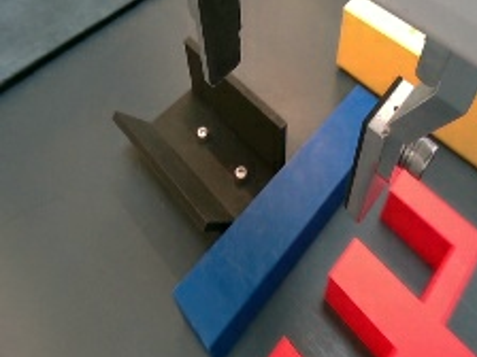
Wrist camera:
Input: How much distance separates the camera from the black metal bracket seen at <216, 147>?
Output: 11.7 inches
